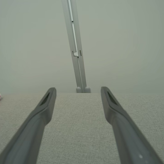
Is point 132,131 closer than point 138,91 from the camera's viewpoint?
Yes

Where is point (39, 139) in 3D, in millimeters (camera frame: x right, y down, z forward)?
(-27, 37, 70)

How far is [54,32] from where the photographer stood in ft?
2.352

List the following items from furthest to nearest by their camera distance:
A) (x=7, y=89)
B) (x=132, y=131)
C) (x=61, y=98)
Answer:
(x=7, y=89)
(x=61, y=98)
(x=132, y=131)

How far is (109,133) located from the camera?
27.4cm

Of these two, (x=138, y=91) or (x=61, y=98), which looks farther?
(x=138, y=91)

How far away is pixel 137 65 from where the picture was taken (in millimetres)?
691

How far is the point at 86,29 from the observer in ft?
2.193

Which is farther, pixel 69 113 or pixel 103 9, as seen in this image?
pixel 103 9

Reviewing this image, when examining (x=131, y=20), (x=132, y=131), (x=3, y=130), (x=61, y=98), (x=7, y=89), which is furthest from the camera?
(x=7, y=89)

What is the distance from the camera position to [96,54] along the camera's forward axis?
716mm

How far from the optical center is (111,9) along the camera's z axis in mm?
602

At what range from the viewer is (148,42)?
629 mm

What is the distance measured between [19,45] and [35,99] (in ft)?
1.760

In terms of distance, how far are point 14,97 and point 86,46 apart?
0.502 metres

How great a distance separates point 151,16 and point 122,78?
0.360 m

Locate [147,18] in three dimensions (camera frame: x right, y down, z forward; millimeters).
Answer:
(334, -327, 586)

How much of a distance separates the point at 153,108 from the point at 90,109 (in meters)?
0.184

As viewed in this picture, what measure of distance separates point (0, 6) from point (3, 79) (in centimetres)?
58.8

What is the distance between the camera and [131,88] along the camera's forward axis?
2.480ft

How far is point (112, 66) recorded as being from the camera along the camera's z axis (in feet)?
2.383

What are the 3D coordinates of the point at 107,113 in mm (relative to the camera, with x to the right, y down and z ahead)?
(20, 25, 90)

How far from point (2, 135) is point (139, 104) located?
426mm
